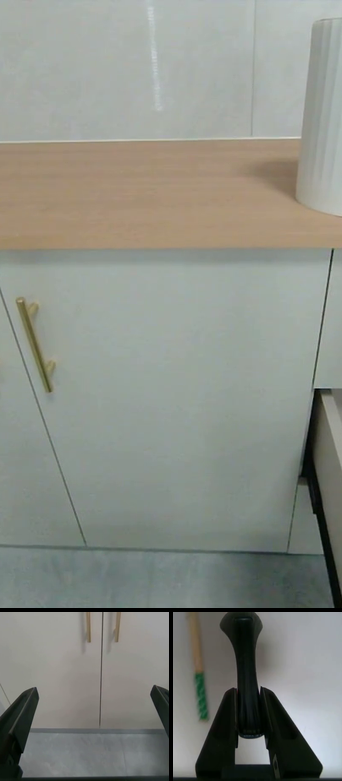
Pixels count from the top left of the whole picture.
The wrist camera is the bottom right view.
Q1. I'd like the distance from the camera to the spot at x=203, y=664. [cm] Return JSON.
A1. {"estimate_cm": 21.2}

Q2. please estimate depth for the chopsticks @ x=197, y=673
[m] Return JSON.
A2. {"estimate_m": 0.217}

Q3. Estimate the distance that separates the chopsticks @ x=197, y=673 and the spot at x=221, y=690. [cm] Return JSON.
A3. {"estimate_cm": 4.4}

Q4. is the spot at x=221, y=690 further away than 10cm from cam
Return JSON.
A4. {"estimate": true}

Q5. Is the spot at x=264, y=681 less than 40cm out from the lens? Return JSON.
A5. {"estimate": true}

